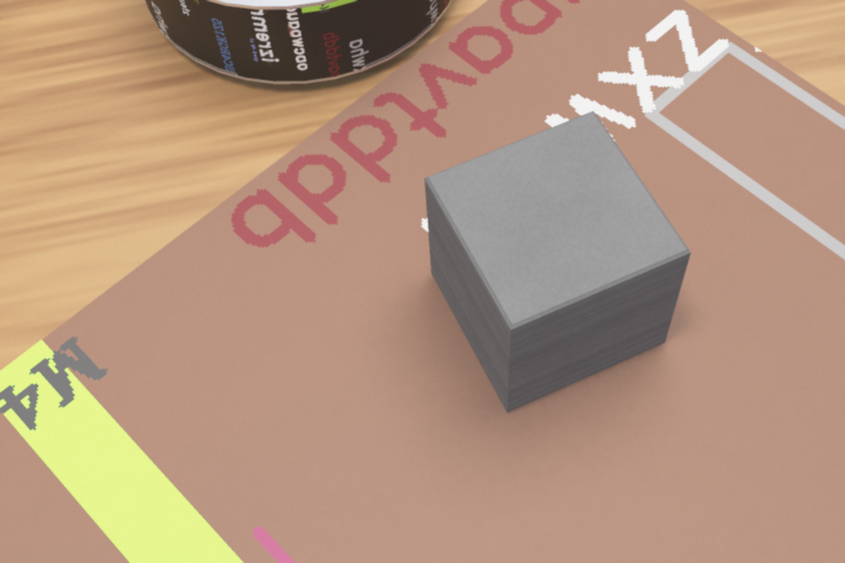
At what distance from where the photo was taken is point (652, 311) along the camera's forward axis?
237 millimetres

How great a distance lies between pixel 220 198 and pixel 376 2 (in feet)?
0.193

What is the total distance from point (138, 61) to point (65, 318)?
75 mm

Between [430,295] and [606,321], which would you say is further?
[430,295]

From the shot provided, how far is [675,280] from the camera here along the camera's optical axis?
0.753 ft

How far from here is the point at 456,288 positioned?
0.808 feet

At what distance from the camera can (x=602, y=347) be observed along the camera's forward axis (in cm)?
24.1

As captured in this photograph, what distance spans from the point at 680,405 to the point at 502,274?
5.4 centimetres

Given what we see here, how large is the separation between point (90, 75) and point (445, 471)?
14.1cm

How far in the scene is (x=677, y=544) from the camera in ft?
0.760

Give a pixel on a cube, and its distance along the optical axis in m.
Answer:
[553, 259], 0.222 m

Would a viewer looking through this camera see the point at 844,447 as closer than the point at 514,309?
No

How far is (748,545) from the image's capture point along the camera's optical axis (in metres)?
0.231

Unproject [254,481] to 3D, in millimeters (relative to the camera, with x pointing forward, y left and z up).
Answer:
(242, 34, -41)

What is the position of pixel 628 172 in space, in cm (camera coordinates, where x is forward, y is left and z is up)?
(23.1, -4.0, 2.1)

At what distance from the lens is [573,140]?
23.6 cm

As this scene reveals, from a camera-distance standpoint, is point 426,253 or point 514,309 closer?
point 514,309

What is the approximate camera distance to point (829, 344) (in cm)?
25.3
